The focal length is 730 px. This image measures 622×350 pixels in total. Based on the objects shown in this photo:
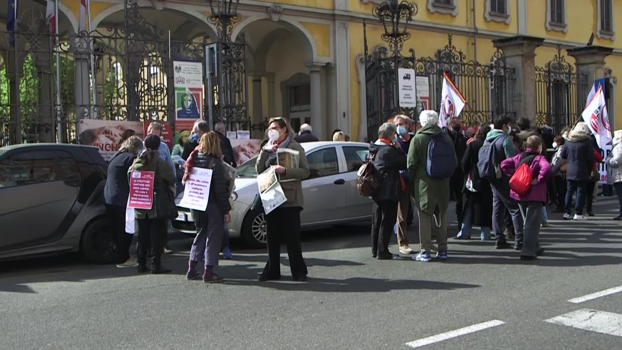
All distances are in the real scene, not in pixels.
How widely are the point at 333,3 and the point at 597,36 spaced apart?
1407 centimetres

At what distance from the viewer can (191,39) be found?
51.5ft

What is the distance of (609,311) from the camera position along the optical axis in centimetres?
639

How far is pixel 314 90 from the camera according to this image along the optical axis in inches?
868

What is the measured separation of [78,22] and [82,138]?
585cm

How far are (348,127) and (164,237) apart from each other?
1388 cm

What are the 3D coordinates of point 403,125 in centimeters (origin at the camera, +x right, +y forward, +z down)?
(123, 976, -66)

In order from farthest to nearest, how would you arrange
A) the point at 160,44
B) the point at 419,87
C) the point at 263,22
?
1. the point at 263,22
2. the point at 419,87
3. the point at 160,44

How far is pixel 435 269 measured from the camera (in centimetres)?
861

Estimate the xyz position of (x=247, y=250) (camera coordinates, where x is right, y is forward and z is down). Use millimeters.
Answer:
(-916, 10521, 1080)

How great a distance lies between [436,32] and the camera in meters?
24.5

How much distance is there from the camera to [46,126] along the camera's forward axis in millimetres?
14180

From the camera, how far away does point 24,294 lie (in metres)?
7.61

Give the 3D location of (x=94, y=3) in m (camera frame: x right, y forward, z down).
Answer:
(-5.28, 17.85, -4.19)

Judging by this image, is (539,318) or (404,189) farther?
(404,189)

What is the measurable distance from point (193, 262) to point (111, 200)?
5.12 feet

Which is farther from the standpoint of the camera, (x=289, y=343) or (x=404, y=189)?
(x=404, y=189)

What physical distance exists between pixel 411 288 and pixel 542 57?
2263 cm

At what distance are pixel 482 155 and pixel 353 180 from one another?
2201 mm

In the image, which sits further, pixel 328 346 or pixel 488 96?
pixel 488 96

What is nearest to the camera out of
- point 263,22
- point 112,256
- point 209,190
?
point 209,190

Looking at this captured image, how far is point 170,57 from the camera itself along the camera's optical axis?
45.9 feet

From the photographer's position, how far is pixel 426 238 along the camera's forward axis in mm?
9066
